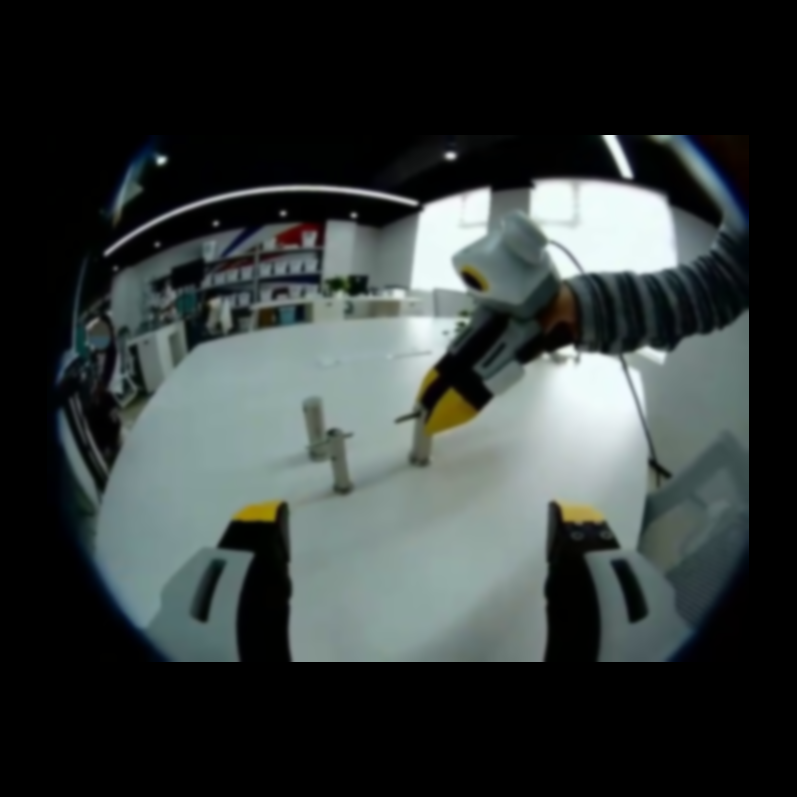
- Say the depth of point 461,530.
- around 6.6 in
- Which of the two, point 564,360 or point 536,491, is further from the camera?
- point 564,360
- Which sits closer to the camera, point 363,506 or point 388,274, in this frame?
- point 363,506
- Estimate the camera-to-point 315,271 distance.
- around 157.9 in
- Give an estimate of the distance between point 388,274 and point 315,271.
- around 64.1 in
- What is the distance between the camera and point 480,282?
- around 6.1 in
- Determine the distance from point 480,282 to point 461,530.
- around 7.7 in
